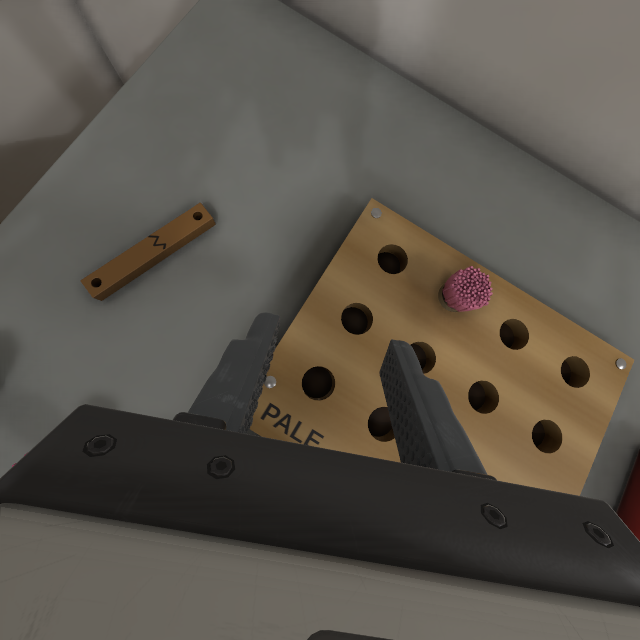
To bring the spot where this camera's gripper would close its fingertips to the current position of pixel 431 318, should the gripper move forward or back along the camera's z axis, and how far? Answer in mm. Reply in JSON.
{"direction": "forward", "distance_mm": 74}

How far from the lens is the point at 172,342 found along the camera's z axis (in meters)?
0.232

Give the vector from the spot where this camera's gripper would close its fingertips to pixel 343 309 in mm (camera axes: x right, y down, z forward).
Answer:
(11, -19, 70)

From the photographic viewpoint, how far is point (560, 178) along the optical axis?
282 millimetres

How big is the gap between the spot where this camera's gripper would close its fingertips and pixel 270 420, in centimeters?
8.5

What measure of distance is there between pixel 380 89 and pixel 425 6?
5.9 centimetres

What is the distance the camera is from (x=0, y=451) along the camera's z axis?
21.1cm

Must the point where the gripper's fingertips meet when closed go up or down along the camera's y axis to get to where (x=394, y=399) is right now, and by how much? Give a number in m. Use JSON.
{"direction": "down", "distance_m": 0.020}

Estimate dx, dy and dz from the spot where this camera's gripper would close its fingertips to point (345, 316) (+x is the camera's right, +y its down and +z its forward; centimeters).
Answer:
(1.4, -1.5, 8.6)

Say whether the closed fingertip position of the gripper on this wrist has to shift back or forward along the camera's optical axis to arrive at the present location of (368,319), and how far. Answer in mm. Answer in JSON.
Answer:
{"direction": "forward", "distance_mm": 83}

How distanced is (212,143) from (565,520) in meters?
0.301

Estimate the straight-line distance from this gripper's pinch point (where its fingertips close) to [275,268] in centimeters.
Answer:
11.5

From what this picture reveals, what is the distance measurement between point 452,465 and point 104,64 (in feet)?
2.513

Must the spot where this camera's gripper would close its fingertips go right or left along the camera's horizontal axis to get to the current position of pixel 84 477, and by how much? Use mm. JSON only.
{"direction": "left", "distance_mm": 42}

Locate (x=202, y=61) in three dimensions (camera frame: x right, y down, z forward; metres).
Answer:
(-0.100, -0.220, 0.269)

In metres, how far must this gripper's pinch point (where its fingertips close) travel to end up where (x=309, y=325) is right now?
0.068

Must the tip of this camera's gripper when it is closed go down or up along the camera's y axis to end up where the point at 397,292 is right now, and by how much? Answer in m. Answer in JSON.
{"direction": "up", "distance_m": 0.032}

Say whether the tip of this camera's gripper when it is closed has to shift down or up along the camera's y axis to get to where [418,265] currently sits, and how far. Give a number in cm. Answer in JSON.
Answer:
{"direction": "up", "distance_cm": 5.2}

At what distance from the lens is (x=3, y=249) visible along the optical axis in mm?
231

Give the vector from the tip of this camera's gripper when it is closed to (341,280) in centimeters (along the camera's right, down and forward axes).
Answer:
(1.0, -4.0, 7.3)
